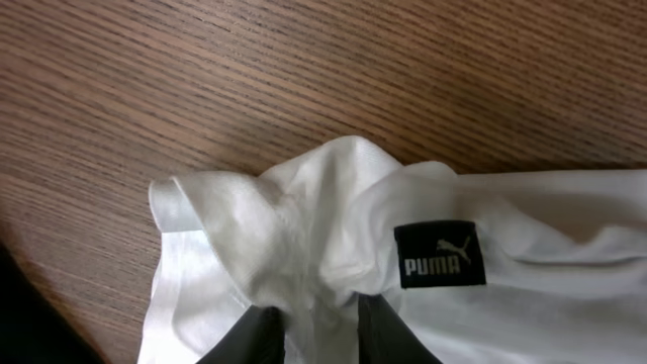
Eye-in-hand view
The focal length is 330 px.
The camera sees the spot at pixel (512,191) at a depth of 9.8cm.
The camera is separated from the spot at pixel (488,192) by 9.8cm.
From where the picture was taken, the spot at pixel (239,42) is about 10.2cm away.
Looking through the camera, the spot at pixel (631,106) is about 9.4cm away.
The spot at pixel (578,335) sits 9.9cm from the camera.
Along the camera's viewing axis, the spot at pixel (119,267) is 12.6cm out.
